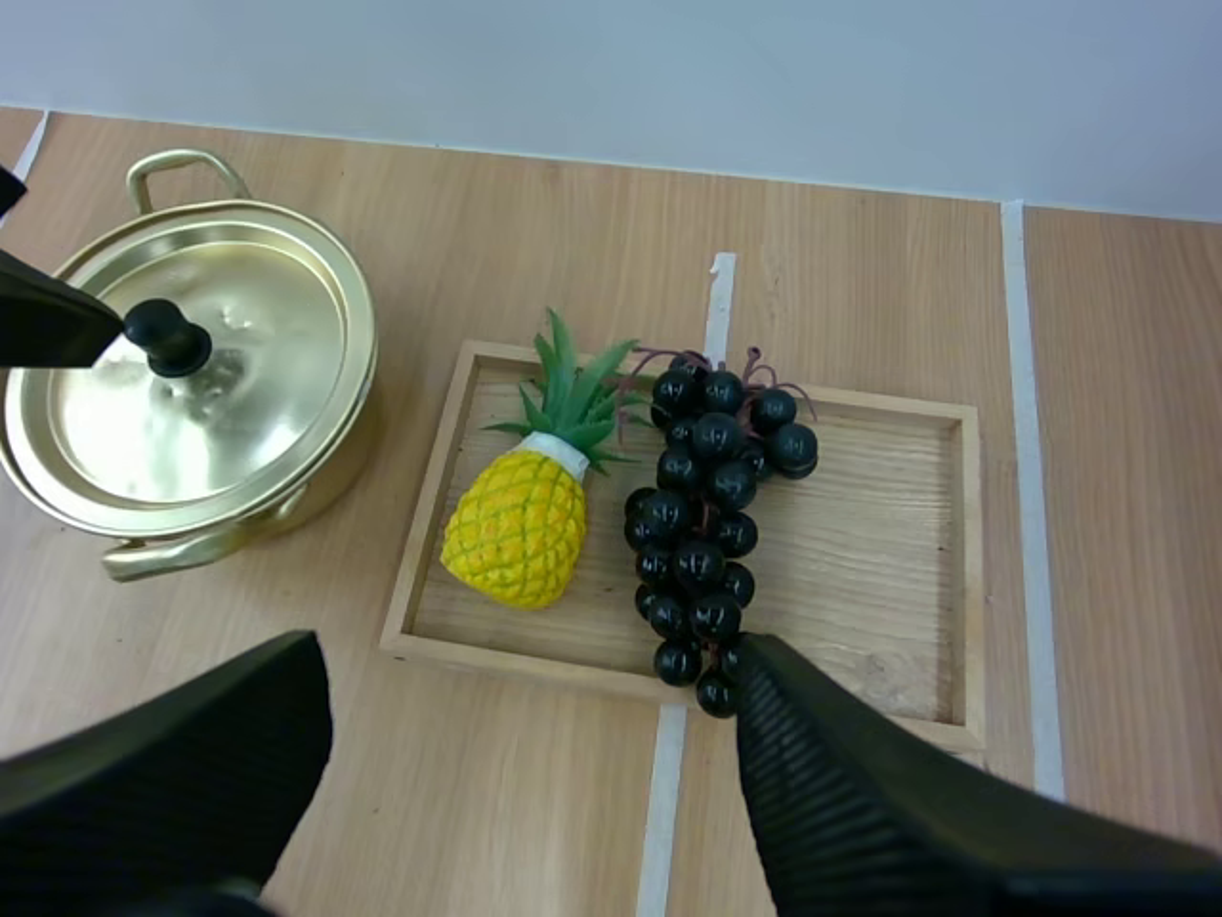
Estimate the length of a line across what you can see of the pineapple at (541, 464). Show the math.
True size ≈ 10.9 cm
Opposite edges: (492, 596), (578, 367)
Size in pixels = √((578 − 492)² + (596 − 367)²) = 245 px
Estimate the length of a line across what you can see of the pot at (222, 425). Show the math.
True size ≈ 16.5 cm
Opposite edges: (95, 532), (314, 222)
Size in pixels = √((314 − 95)² + (532 − 222)²) = 380 px
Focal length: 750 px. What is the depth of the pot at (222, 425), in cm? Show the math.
Distance = focal length × true size / size in pixels = 750 × 16.5 / 380 = 32.6 cm
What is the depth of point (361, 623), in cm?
35.4
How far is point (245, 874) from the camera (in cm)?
9.2
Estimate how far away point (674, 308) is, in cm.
41.5
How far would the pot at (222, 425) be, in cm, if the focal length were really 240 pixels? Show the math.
Distance = focal length × true size / size in pixels = 240 × 16.5 / 380 = 10.4 cm
